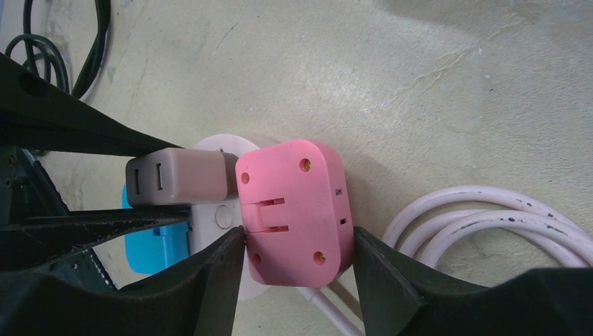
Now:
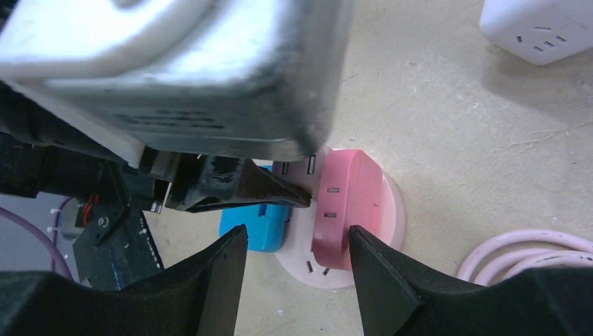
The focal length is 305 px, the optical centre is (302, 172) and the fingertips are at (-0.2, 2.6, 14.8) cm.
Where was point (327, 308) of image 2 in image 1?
[260, 305]
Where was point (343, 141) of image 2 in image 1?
[238, 112]
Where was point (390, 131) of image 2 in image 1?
[283, 90]
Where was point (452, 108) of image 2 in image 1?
[344, 44]
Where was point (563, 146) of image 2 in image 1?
[476, 69]
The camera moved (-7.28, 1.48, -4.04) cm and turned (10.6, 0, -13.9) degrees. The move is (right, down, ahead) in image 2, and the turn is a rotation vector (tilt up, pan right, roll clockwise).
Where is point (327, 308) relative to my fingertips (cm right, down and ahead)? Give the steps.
Same point in image 1: (260, 305)
Lens distortion: small
Corrected for the turn = (260, 305) rotated by (-10.6, 0, 13.9) degrees = (214, 362)
Shift in x = 214 - 327 = -113 px
Pixels from centre = 214 - 302 = -88 px
Depth = (focal length · move right - pixels from centre · move ahead) / shift = (305 · (-7.28) - (-88) · (-4.04)) / (-113) = (-2220.4 - 355.52) / (-113) = -2575.92 / (-113) = 22.8 cm
Right of the camera = (x - centre x) · depth / focal length = (327 - 302) · 22.8 / 305 = 1.9 cm
Down from the camera = (y - centre y) · depth / focal length = (308 - 172) · 22.8 / 305 = 10.2 cm
From the fingertips = (right, down, depth) - fingertips = (1.9, 10.2, 22.8) - (-0.2, 2.6, 14.8) = (2.1, 7.6, 8.0) cm
Between the fingers? no
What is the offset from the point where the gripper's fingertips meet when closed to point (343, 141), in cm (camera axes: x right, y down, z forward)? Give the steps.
Same point in image 1: (238, 112)
Lens distortion: small
Corrected for the turn = (238, 112) rotated by (-10.6, 0, 13.9) degrees = (249, 155)
Shift in x = 249 - 343 = -94 px
Pixels from centre = 249 - 302 = -53 px
Depth = (focal length · move right - pixels from centre · move ahead) / shift = (305 · (-7.28) - (-53) · (-4.04)) / (-94) = (-2220.4 - 214.12) / (-94) = -2434.52 / (-94) = 25.9 cm
Right of the camera = (x - centre x) · depth / focal length = (343 - 302) · 25.9 / 305 = 3.5 cm
Down from the camera = (y - centre y) · depth / focal length = (141 - 172) · 25.9 / 305 = -2.6 cm
From the fingertips = (right, down, depth) - fingertips = (3.5, -2.6, 25.9) - (-0.2, 2.6, 14.8) = (3.7, -5.2, 11.1) cm
Between the fingers? no
